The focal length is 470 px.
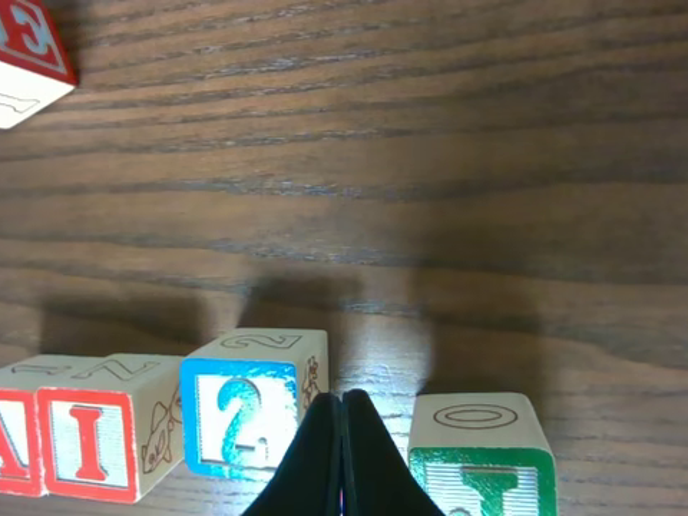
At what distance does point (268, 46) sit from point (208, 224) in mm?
54

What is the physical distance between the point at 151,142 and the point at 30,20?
0.157ft

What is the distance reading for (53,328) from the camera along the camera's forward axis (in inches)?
6.07

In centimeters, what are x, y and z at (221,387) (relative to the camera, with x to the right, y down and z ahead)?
(-2.9, 3.0, 10.8)

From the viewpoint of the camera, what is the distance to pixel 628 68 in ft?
0.37

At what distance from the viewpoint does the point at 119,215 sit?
0.475 feet

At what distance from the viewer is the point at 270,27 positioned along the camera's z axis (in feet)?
0.42

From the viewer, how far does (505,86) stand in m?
0.12

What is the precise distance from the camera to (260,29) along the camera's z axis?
0.426ft

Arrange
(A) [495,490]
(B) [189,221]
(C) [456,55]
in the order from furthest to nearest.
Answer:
(B) [189,221]
(C) [456,55]
(A) [495,490]

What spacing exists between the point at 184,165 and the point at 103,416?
7.3cm

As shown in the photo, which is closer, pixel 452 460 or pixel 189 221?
pixel 452 460

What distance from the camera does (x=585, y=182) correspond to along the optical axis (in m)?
0.12

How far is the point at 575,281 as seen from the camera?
0.12 m

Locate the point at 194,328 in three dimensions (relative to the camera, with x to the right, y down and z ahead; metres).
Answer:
(-0.046, 0.022, 0.143)

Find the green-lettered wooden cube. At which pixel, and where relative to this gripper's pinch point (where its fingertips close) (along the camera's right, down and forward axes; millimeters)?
[483,457], offset (31, 7, 3)

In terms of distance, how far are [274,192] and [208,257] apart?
29 mm

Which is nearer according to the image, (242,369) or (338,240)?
(242,369)
